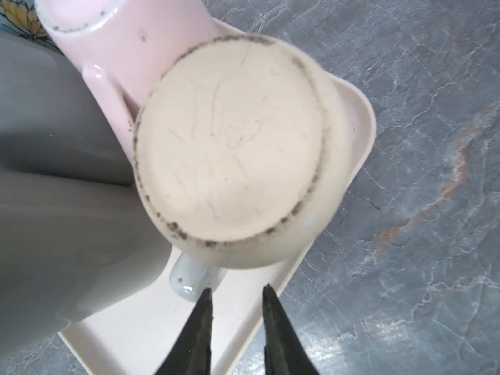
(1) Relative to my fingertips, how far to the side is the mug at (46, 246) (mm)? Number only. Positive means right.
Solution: -79
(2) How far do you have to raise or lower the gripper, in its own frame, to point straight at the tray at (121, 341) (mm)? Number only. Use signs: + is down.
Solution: 96
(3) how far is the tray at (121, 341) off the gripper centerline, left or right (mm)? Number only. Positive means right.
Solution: -93
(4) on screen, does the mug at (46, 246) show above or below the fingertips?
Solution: above
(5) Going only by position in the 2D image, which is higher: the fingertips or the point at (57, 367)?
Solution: the fingertips
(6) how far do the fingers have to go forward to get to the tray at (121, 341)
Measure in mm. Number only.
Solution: 36
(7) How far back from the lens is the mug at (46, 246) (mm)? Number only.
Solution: 88
